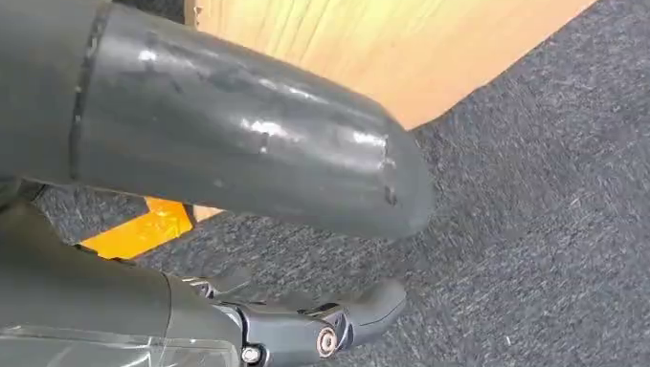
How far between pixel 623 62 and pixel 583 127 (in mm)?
281

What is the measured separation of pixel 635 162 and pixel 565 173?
23.1cm

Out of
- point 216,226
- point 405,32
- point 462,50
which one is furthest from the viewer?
point 216,226

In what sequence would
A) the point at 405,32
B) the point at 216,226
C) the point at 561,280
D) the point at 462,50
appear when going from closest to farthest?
the point at 405,32 < the point at 462,50 < the point at 216,226 < the point at 561,280

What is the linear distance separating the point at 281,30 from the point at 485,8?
0.236 metres

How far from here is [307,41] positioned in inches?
11.01

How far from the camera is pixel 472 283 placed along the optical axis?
84.0 centimetres

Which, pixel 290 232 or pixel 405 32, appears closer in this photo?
pixel 405 32

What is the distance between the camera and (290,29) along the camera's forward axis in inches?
9.99

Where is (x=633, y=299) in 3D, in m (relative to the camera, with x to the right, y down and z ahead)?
(0.679, 0.258, 0.952)

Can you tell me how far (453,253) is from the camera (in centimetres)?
84.3

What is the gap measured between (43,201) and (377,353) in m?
0.629

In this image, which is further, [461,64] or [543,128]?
[543,128]

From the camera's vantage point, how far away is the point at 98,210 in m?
0.664

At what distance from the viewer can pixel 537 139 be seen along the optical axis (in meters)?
0.987

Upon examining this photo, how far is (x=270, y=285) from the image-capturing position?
721 mm

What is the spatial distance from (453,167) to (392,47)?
57.3 cm

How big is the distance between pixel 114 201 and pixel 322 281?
0.388 m

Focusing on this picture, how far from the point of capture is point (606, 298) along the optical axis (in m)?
0.929

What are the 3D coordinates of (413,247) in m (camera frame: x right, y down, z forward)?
(0.170, 0.125, 0.822)

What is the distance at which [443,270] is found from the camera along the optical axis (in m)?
0.828

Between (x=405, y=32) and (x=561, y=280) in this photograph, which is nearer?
(x=405, y=32)

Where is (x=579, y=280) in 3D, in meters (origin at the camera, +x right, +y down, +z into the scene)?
(0.544, 0.209, 0.918)
